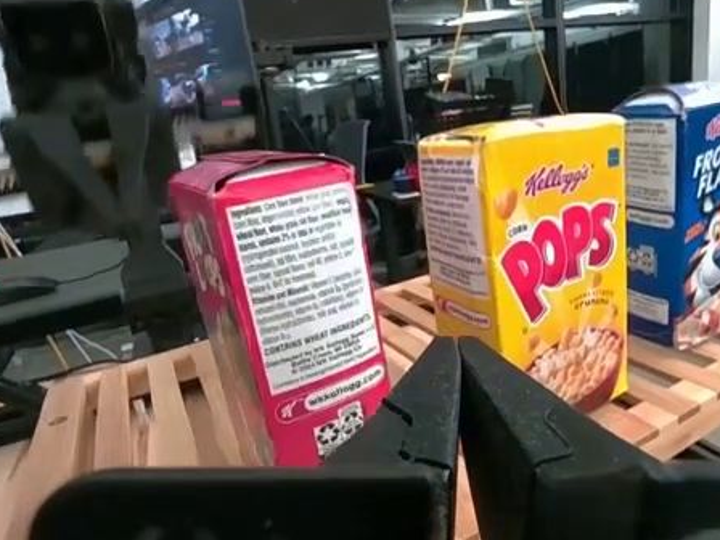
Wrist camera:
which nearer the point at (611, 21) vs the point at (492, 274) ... the point at (492, 274)
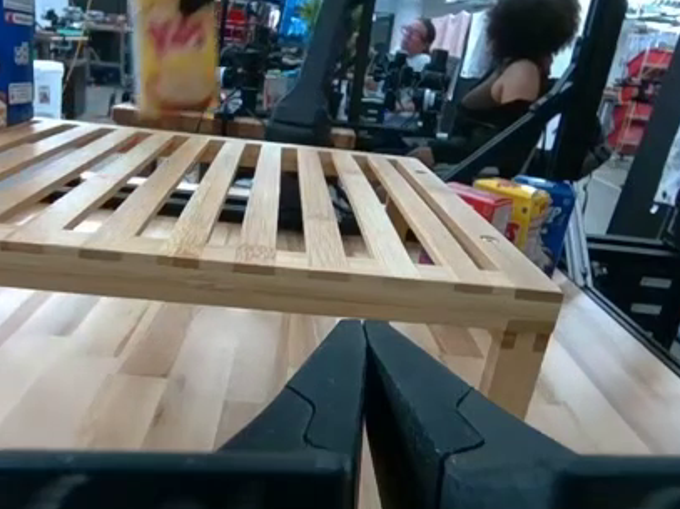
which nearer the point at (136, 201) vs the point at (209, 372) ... the point at (136, 201)
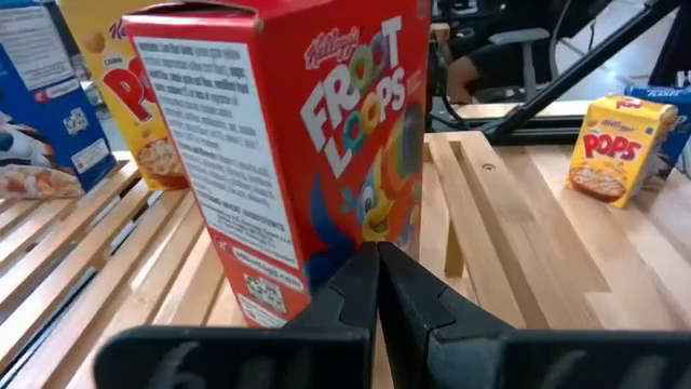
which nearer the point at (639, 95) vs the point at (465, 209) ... the point at (465, 209)
